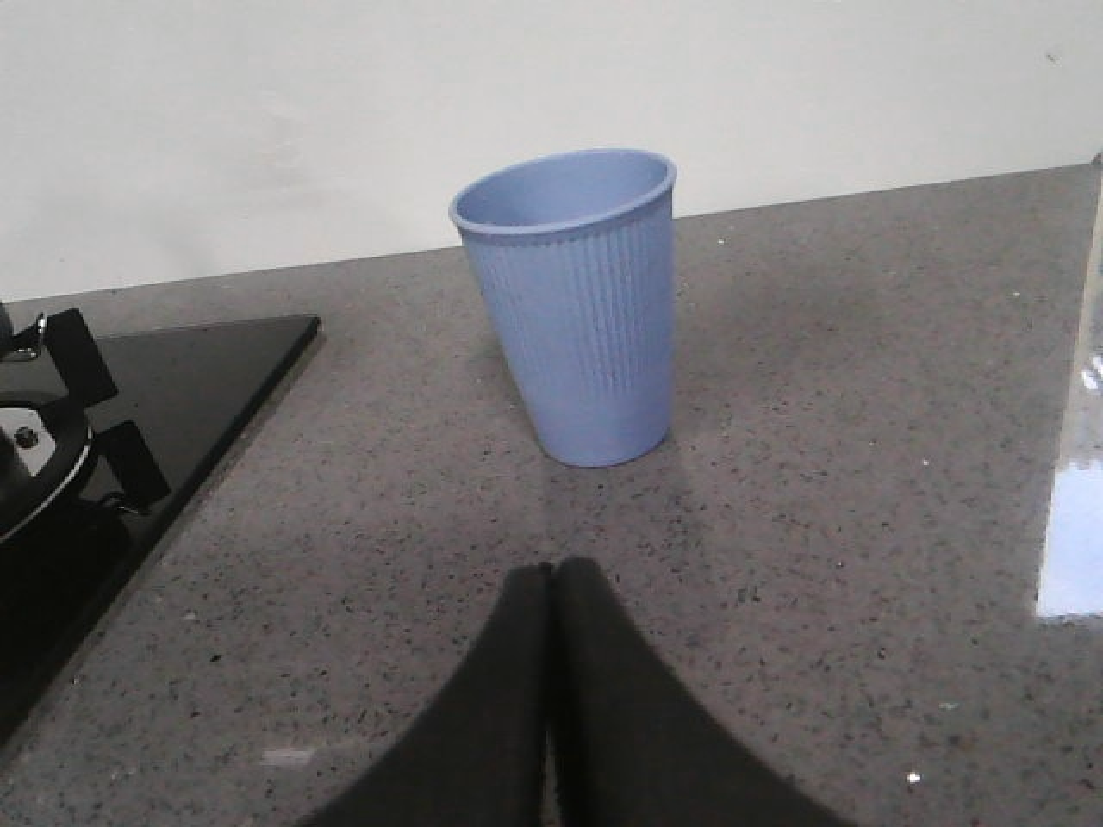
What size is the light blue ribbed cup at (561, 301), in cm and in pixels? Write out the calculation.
Actual size ≈ 12.0 cm
Endpoints: (559, 458), (563, 153)
Apparent size = sqrt((563 - 559)^2 + (458 - 153)^2) = 305 px
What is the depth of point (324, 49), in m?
0.516
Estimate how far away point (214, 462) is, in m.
0.384
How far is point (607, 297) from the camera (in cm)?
28.3
